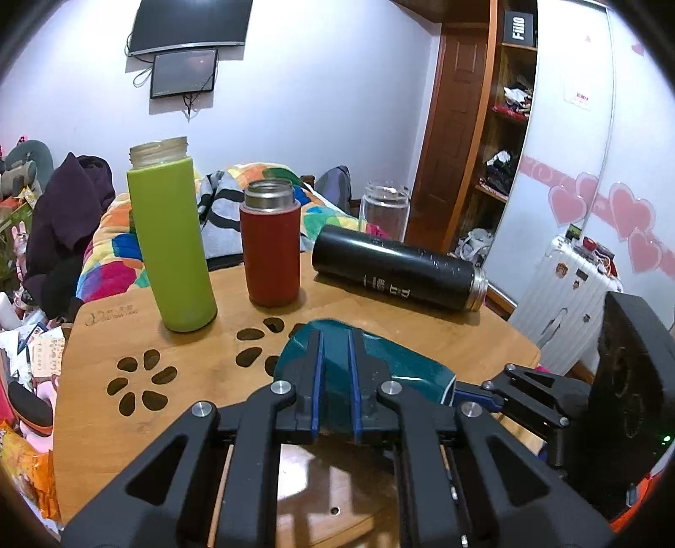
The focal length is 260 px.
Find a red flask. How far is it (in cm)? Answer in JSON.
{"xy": [270, 210], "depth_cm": 22.5}
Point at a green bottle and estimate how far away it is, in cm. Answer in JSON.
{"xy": [160, 179], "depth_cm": 15.5}
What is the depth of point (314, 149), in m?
1.81
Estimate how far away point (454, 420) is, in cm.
6.6
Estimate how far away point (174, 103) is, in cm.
109.7
